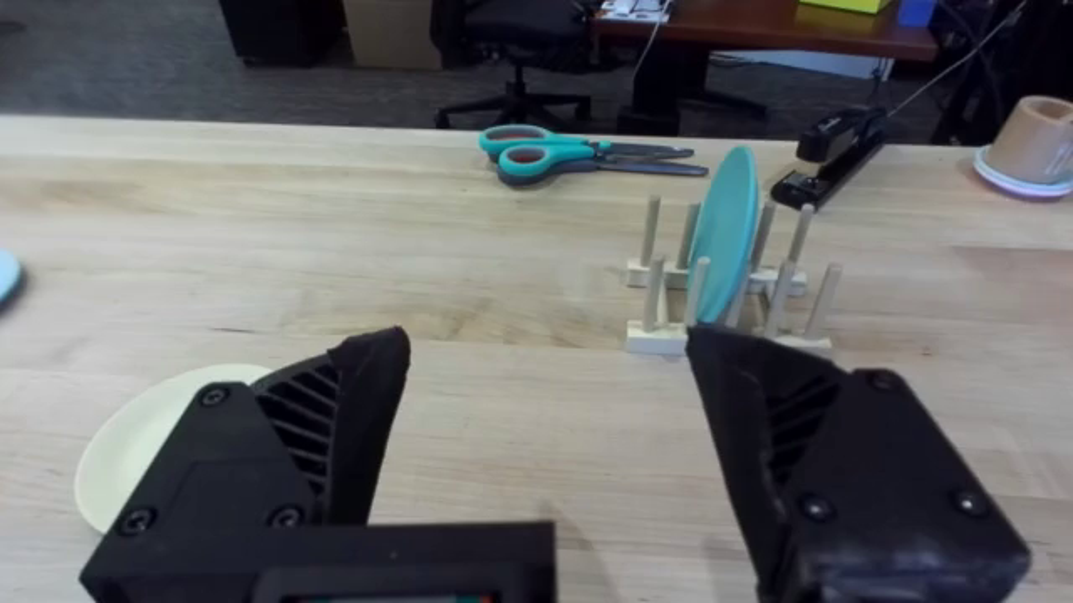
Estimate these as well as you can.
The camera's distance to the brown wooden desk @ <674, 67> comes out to 1395 mm.
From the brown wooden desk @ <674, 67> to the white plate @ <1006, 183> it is 957 mm.
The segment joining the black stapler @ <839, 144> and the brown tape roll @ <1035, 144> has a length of 168 mm.
